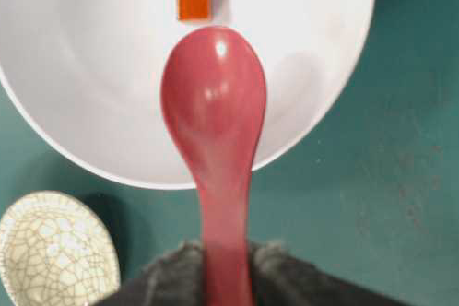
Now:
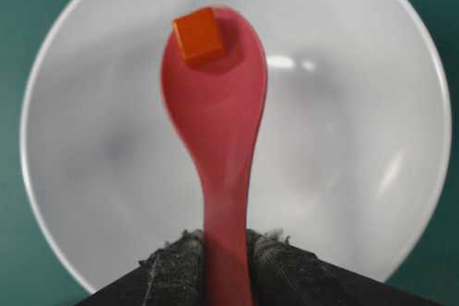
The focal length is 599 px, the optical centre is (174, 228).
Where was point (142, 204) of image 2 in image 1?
[104, 57]
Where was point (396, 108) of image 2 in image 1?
out of view
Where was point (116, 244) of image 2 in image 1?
[80, 99]
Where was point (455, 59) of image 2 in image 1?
out of view
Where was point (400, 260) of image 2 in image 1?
[327, 106]
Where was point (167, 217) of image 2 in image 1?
[128, 69]
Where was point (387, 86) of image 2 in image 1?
out of view
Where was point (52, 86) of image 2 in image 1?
out of view
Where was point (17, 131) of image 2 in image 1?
out of view
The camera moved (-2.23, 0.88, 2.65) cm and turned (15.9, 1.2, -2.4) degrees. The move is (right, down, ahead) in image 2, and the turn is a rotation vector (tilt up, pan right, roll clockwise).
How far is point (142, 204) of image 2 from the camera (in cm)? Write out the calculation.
Same point in image 1: (104, 57)
Lens distortion: small
Corrected for the turn = (104, 57) rotated by (-15.9, -1.2, 2.4) degrees = (98, 225)
Shift in x = 98 − 142 = -44 px
Pixels from centre = 98 − 174 = -76 px
Depth = (focal length × move right − pixels from centre × move ahead) / shift = (599 × (-2.23) − (-76) × 2.65) / (-44) = (-1335.77 − (-201.4)) / (-44) = -1134.37 / (-44) = 25.8 cm
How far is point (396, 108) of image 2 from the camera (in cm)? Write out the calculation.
Same point in image 1: out of view, so can't triangulate
Depth by eye ≈ 21.8 cm
